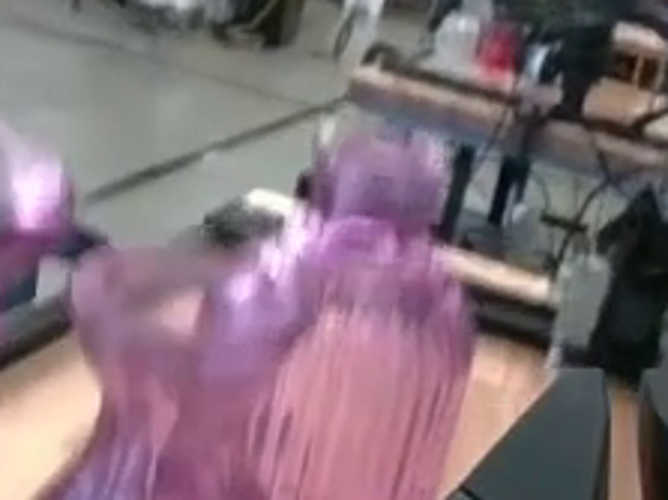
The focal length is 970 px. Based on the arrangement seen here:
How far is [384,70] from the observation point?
202.0cm

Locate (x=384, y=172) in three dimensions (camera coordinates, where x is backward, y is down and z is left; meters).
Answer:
(-0.206, -0.016, -0.011)

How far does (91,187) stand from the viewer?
350.0 centimetres

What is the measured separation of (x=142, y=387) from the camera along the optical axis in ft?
0.54

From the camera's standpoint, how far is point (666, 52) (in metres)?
2.29

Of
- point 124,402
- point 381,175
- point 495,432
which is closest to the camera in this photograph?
point 124,402

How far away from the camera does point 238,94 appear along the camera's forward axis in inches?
202.96

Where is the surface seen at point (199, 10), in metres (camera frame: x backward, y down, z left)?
(-6.128, -1.444, 0.773)

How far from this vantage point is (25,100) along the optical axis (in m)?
4.26

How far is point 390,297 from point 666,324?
0.65 m

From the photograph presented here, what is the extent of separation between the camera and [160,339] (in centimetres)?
16.0

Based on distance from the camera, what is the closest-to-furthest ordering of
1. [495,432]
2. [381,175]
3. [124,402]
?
[124,402]
[381,175]
[495,432]

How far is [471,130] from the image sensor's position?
6.087ft

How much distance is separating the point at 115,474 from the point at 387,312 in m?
0.06

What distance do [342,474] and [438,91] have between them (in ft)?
5.75

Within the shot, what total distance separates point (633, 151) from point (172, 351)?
177.3 centimetres

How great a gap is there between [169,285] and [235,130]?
171.77 inches

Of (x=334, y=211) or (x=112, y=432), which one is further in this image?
(x=334, y=211)

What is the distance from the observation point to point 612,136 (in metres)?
1.89

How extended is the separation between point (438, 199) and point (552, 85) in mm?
1810

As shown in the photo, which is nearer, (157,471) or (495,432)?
(157,471)

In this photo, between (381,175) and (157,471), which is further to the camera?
(381,175)

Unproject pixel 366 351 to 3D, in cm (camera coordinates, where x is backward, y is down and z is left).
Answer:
(-20.3, 2.1, -0.7)
